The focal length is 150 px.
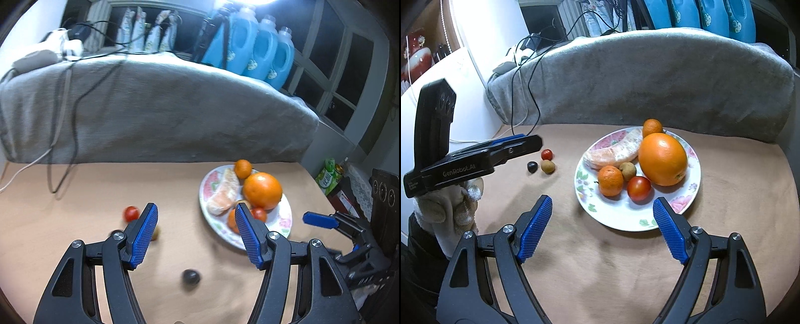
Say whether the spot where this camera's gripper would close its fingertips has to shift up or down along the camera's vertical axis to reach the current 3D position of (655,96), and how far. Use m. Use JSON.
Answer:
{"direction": "up", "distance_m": 0.144}

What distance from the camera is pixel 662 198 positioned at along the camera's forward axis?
107mm

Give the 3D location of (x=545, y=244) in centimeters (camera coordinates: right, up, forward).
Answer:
(-7.9, -12.4, 18.3)

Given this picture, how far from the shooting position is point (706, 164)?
20.3 centimetres

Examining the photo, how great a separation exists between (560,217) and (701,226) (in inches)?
7.70

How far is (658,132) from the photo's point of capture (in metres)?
0.194

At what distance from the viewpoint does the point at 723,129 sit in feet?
0.731

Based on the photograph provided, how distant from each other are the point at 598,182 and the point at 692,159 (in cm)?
13.5

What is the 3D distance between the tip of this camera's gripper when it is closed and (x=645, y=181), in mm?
79

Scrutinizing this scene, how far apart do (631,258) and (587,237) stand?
0.063 m

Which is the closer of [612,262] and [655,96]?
[612,262]

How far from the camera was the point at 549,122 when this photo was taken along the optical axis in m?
0.407

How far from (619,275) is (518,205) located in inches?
8.18

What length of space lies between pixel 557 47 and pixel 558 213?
34.3 centimetres

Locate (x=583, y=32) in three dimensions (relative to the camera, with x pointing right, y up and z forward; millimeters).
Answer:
(-114, 827, 763)

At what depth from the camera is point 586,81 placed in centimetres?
27.2

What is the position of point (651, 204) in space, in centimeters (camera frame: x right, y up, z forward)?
(6.6, -6.1, 18.6)

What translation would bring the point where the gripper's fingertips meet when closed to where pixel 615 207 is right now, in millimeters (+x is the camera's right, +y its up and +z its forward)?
(18, -29, 63)

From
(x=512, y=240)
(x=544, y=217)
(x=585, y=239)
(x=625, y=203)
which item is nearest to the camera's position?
(x=512, y=240)

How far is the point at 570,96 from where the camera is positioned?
315 millimetres

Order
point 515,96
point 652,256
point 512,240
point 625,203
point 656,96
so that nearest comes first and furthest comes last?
point 512,240
point 652,256
point 625,203
point 656,96
point 515,96

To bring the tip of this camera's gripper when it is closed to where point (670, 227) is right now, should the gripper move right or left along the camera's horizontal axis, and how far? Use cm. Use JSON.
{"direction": "right", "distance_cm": 4.2}

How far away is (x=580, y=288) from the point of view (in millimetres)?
131

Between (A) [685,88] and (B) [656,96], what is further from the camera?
(B) [656,96]

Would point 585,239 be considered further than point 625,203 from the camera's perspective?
No

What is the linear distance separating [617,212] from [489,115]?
1.806ft

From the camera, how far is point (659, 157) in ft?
0.555
